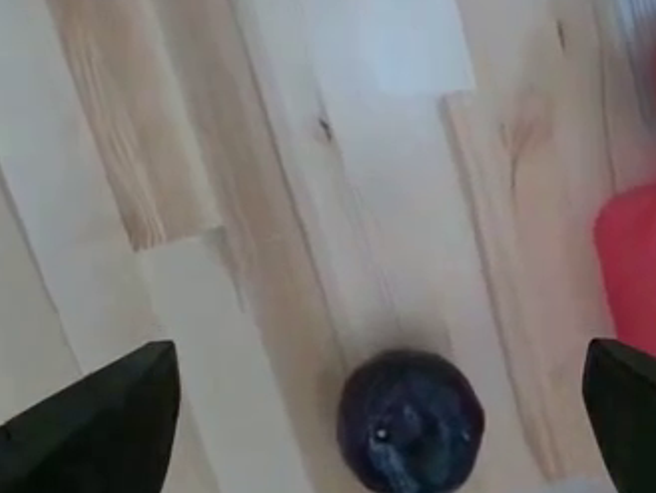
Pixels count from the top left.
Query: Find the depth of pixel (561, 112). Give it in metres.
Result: Approximately 0.307 m.
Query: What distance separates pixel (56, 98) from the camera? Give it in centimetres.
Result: Around 28.8 cm.
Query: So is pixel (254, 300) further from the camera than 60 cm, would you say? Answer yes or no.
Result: No.
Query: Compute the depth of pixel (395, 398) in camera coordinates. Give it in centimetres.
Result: 27.1 cm or so.
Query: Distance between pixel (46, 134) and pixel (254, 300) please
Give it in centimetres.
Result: Just about 12.0 cm.
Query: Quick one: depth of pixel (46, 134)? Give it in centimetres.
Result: 29.0 cm from the camera.
